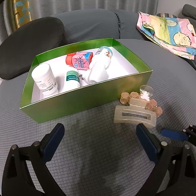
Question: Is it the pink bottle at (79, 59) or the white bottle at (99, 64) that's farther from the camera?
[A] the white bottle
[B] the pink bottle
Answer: B

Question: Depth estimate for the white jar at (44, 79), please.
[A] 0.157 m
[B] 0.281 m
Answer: A

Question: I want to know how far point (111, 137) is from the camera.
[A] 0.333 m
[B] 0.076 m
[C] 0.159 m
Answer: C

